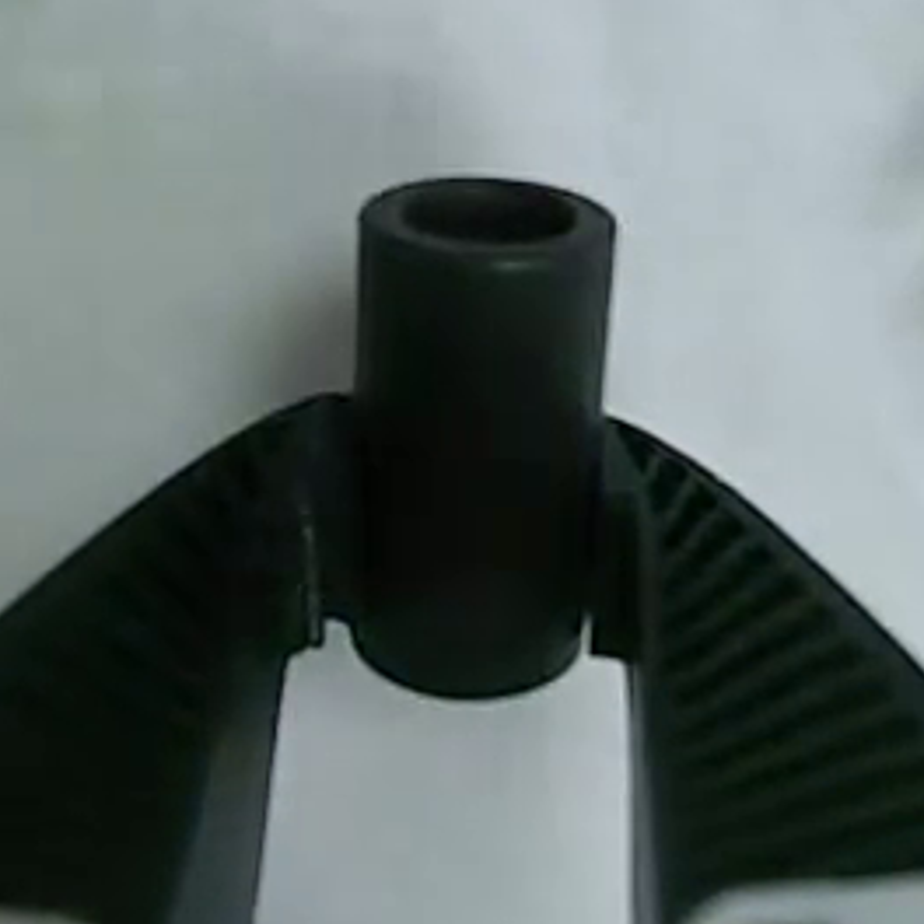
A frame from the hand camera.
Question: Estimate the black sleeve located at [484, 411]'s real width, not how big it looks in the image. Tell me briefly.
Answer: That'd be about 0.8 in.

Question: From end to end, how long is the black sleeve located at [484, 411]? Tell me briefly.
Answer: It measures roughly 1.6 in.

